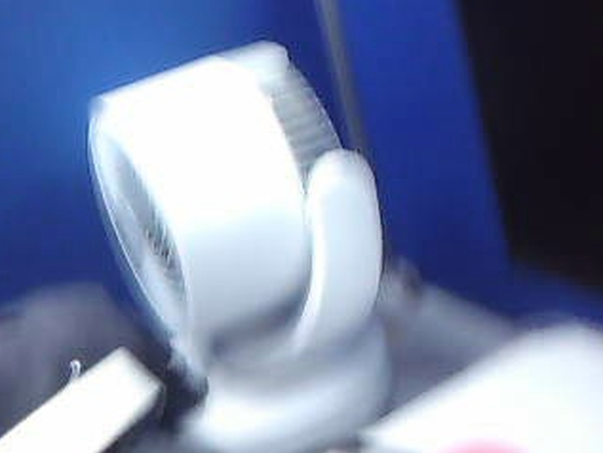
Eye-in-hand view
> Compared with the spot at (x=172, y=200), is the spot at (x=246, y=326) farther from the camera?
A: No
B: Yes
B
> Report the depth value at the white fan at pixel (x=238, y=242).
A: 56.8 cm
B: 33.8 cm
A
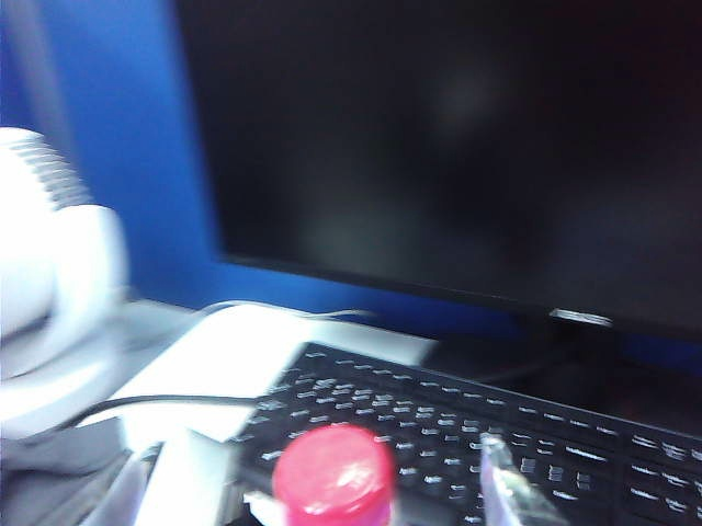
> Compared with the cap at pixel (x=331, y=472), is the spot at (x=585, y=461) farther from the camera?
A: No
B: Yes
B
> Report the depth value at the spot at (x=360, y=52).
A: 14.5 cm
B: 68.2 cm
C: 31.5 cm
C
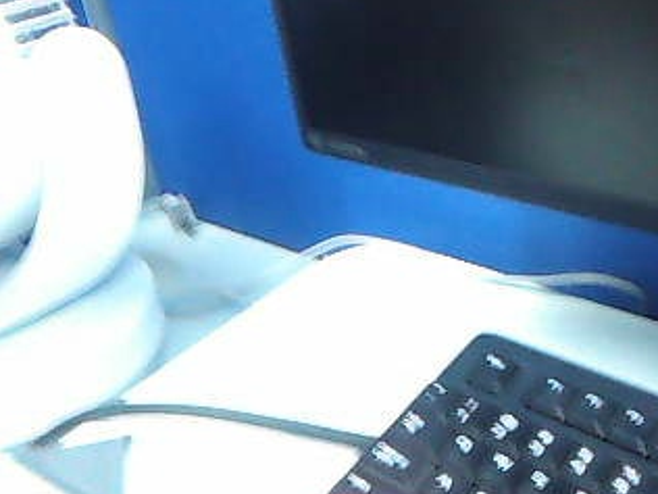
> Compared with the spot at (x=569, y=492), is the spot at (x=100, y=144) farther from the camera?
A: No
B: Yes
B
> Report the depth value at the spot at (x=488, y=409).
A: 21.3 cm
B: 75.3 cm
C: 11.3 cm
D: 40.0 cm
D
